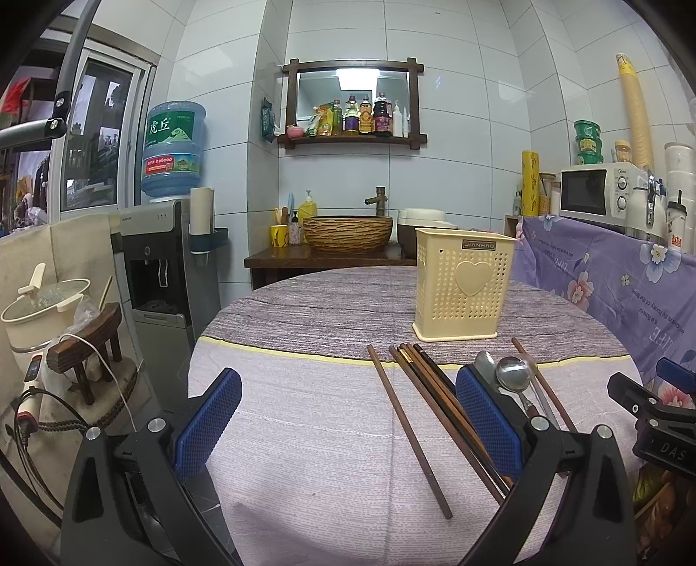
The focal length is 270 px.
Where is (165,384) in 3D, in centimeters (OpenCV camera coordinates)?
(-81.8, 41.1, 93.8)

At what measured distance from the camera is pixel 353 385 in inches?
10.99

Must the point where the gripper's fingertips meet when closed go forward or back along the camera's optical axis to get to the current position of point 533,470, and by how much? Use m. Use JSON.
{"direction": "back", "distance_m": 0.088}

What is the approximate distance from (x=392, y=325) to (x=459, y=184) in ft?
3.93

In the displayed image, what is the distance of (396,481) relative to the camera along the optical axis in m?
0.16

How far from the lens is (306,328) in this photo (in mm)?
412

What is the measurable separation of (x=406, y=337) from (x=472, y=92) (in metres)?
1.54

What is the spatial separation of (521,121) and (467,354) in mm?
1628

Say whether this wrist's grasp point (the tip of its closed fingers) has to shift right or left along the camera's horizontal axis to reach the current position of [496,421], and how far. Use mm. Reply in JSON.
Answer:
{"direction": "right", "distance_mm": 48}

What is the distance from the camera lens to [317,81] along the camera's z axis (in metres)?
1.15

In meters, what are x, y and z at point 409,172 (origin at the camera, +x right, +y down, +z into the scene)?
(0.321, -0.631, 1.285)

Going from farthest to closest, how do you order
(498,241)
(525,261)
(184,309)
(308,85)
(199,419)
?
(308,85)
(525,261)
(184,309)
(498,241)
(199,419)

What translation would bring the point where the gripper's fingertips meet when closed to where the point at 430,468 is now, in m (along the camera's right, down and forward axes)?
(0.064, 0.103, 0.038)

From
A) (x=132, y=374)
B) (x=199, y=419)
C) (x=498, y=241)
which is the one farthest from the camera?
(x=132, y=374)

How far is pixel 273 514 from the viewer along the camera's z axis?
0.13m

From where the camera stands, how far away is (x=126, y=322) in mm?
824

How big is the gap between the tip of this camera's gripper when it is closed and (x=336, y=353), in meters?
0.22

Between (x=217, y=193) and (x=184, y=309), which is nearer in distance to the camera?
(x=184, y=309)

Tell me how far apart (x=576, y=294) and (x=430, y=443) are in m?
0.90

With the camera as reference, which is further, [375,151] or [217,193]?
[375,151]

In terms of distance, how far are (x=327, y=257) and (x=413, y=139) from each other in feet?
2.59

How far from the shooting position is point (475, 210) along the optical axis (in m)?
1.32

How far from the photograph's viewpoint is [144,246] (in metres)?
0.76

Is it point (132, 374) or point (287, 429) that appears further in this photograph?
point (132, 374)

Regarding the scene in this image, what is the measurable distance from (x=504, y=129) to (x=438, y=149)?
47.2 cm

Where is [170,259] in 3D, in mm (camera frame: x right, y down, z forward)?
(-627, -114, 783)

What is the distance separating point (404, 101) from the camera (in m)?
1.17
